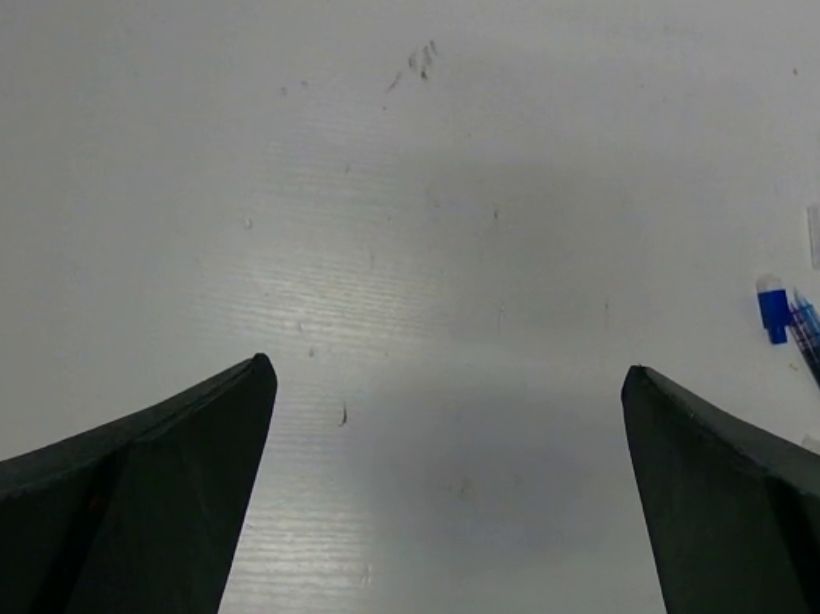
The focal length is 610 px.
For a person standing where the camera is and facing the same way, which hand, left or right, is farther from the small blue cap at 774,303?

Left.

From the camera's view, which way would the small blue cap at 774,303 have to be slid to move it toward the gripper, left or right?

Left.

